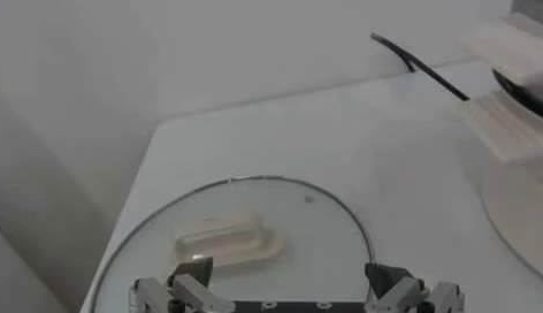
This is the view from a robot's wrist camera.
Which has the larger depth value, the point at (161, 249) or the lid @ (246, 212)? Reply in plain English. The point at (161, 249), it's more distant.
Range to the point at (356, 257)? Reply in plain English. It's about 357 mm away.
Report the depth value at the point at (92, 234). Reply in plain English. Roughly 812 mm from the viewpoint.
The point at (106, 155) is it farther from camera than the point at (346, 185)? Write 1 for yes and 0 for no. 1
